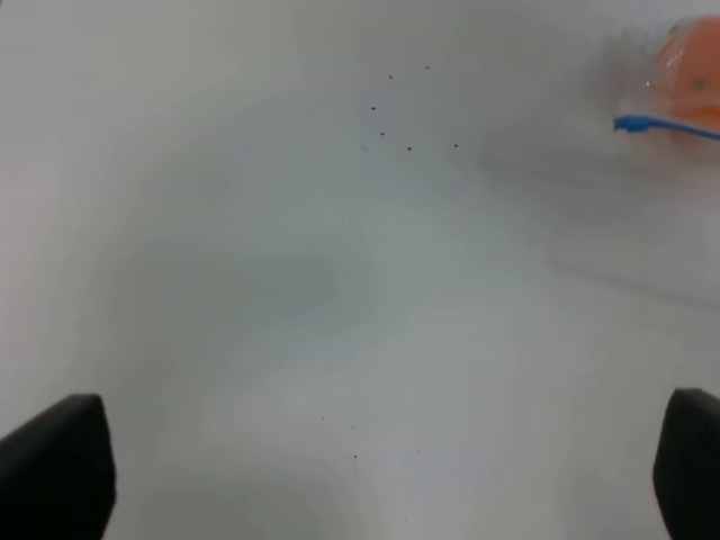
What's the range from the camera to the spot at (x=221, y=28) (centimeters)? No need to be exact. Don't use digits. -> fifty-five centimetres
closer one? the spot at (x=370, y=200) / the spot at (x=365, y=440) -> the spot at (x=365, y=440)
Please determine how far apart the spot at (x=554, y=308) and the spot at (x=126, y=502) are. Give it in centimeters. No need to be exact. Don't use digits. -> twenty-six centimetres
What's farther from the viewpoint: the spot at (x=126, y=502) or the spot at (x=147, y=98)? -> the spot at (x=147, y=98)
Depth of the spot at (x=29, y=351) from the viewer (centimeters)? No need to be exact. Don't use digits. -> forty centimetres
Estimate the camera's range to the spot at (x=554, y=308). Give it in centimeters. No need to be exact. Don't use digits. -> forty-one centimetres
